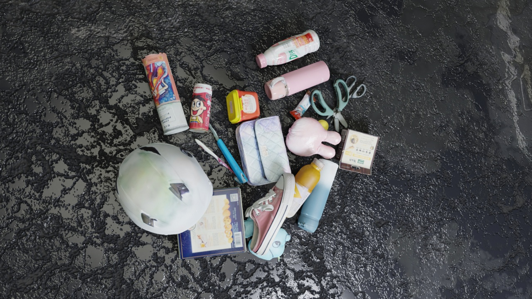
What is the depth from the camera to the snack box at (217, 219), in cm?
105.4
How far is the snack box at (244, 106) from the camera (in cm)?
110.0
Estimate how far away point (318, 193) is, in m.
1.116
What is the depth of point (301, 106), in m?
1.164
